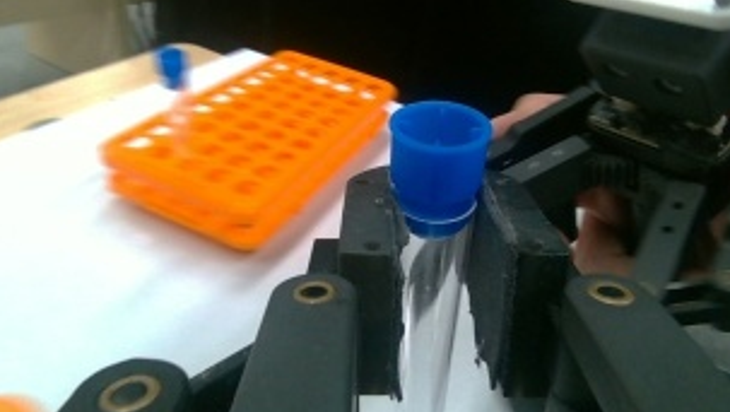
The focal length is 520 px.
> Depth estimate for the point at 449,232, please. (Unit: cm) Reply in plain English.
The point at 449,232 is at a depth of 9.6 cm.
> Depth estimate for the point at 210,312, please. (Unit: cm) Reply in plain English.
The point at 210,312 is at a depth of 30.5 cm.
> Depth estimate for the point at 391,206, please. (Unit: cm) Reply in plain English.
The point at 391,206 is at a depth of 9.5 cm.
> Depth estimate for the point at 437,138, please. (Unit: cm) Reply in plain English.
The point at 437,138 is at a depth of 10.0 cm.
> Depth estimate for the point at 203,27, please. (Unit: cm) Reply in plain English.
The point at 203,27 is at a depth of 142.4 cm.
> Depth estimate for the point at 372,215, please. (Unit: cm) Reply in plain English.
The point at 372,215 is at a depth of 9.0 cm.
